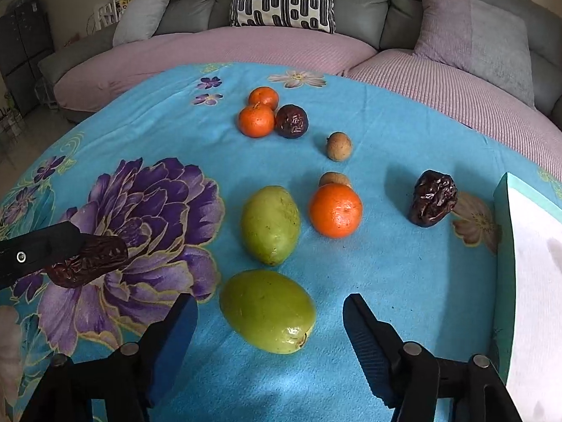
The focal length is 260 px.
Not the length, the width: how wide is the green oval fruit located at (x=263, y=305)? Roughly is fine. The real-world width of the green oval fruit located at (x=263, y=305) is close to 5cm.
